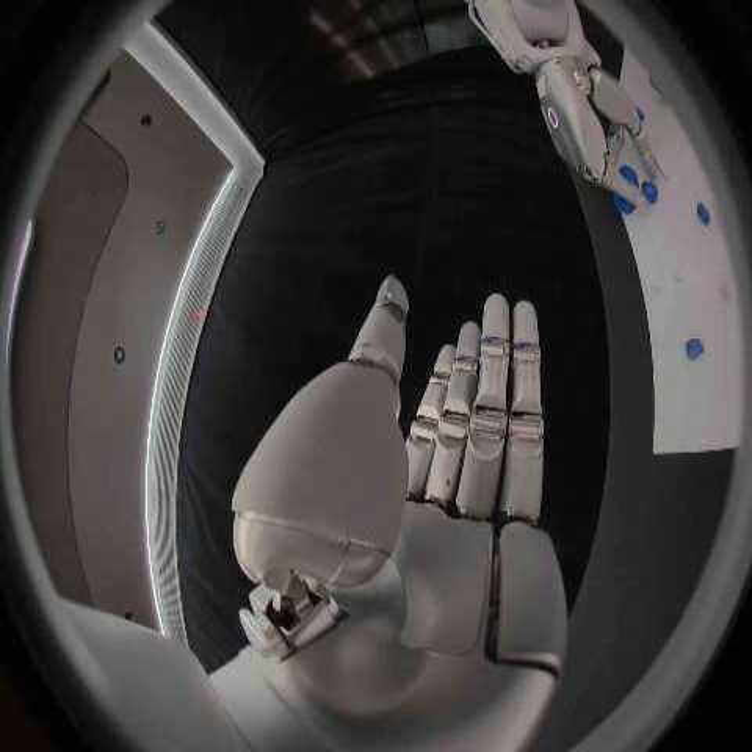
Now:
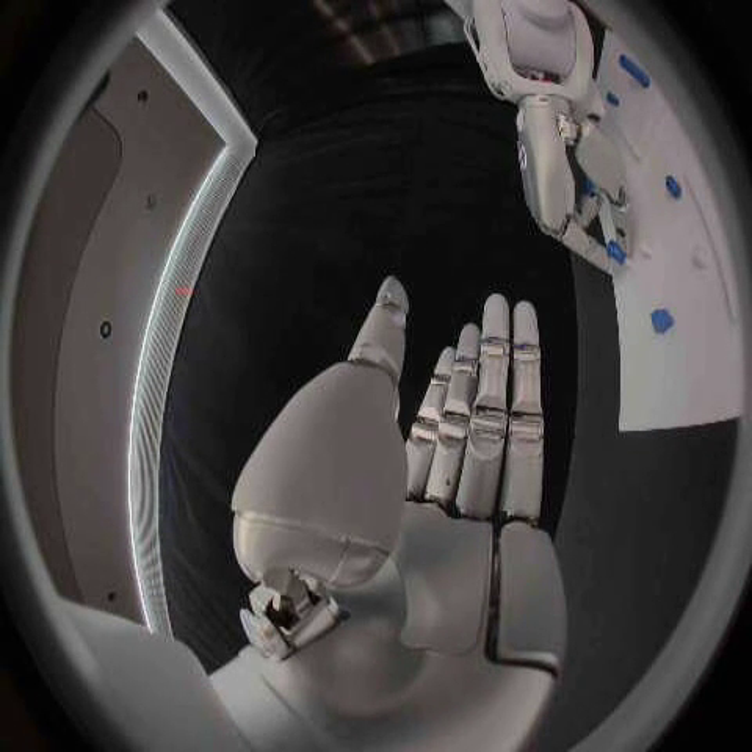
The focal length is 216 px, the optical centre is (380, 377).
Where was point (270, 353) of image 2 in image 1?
[286, 376]
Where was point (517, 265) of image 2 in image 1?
[536, 273]
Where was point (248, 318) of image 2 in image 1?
[262, 341]
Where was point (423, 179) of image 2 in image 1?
[434, 189]
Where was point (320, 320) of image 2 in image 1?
[336, 341]
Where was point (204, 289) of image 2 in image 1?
[217, 311]
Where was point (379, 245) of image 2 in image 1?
[394, 260]
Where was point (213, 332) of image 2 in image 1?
[228, 356]
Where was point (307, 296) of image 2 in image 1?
[322, 317]
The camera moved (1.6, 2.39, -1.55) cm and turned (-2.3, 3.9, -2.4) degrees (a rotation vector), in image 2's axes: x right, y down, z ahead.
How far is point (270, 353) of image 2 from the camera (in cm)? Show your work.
Same point in image 1: (286, 376)
Lens distortion: too large to triangulate
Depth by eye: about 72.5 cm
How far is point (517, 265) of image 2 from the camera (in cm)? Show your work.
Same point in image 1: (536, 273)
Lens distortion: too large to triangulate
Depth by eye: about 53.8 cm
